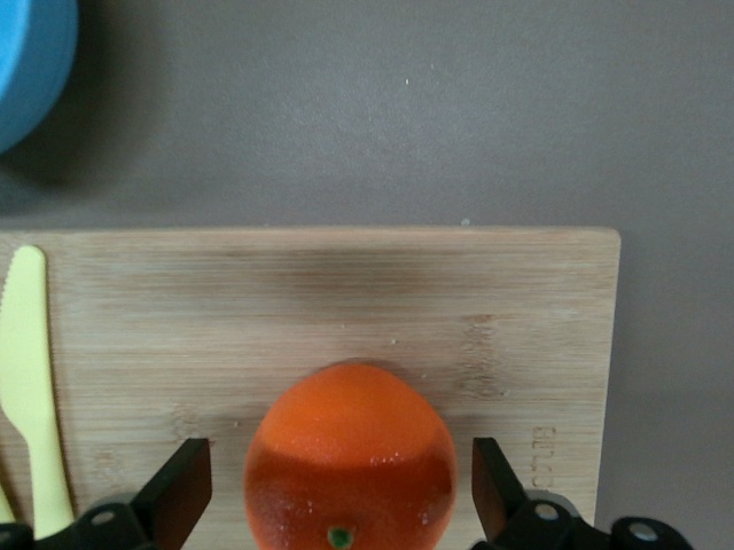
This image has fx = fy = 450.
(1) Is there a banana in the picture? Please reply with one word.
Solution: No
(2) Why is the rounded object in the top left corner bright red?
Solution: It's blue, not red.
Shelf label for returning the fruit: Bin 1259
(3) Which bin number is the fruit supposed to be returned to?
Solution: The fruit should go back to bin 1259.
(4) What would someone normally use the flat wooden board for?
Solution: Chopping and slicing food.
(5) What's the range from the camera to the orange at [350, 458] in cm?
Solution: about 13.5 cm
